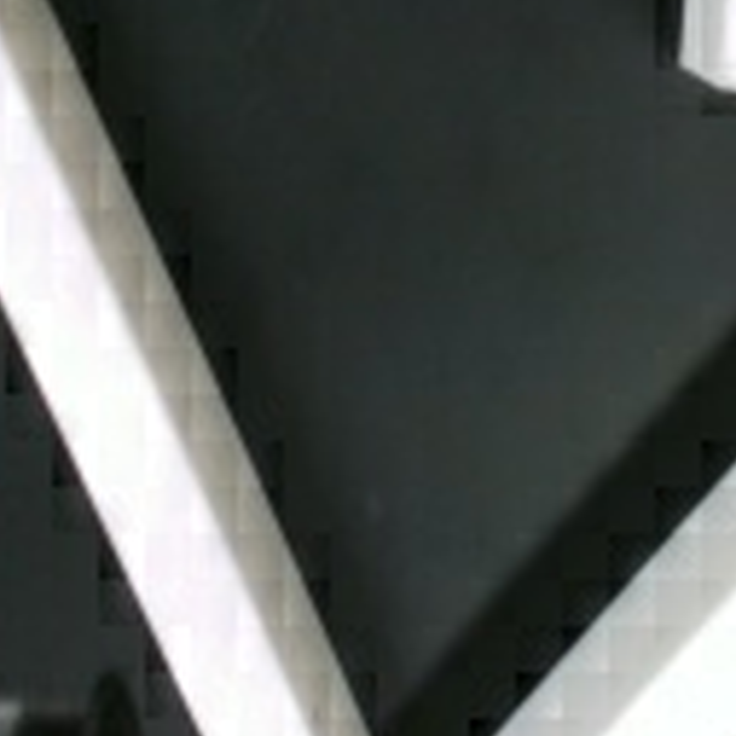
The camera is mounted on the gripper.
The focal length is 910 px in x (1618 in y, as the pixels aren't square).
> What's the camera's distance to the white angled bar at pixel column 170, row 408? Give it in centimeters. Round it.
Approximately 21 centimetres
> Say the depth of the spot at column 449, row 304. Give it in centimeters. Round it.
Approximately 23 centimetres
> what is distance of the spot at column 246, row 605 to the camera
Give it in centimeters. Round it.
Approximately 21 centimetres
> depth from camera for the spot at column 350, row 234
Give it in centimeters. Round it.
Approximately 23 centimetres
> Tell me the distance from the viewpoint to the spot at column 281, row 686. Give it in centimeters. Round it.
Approximately 21 centimetres
> Please estimate how far the spot at column 350, row 234 lies from the white angled bar at pixel column 170, row 408. Give it in centimeters. Round it.
Approximately 5 centimetres
> How far is the spot at column 680, row 425 from me, looking through this camera? Give it in centimeters. Round it.
Approximately 23 centimetres
